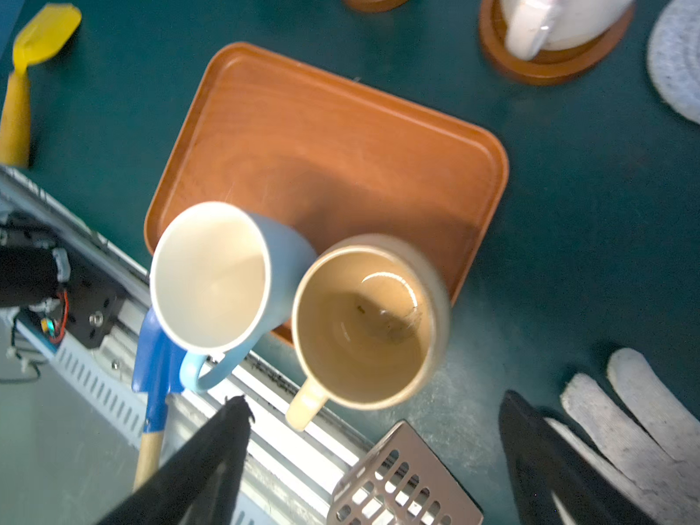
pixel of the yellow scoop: (x=36, y=45)
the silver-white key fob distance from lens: not visible
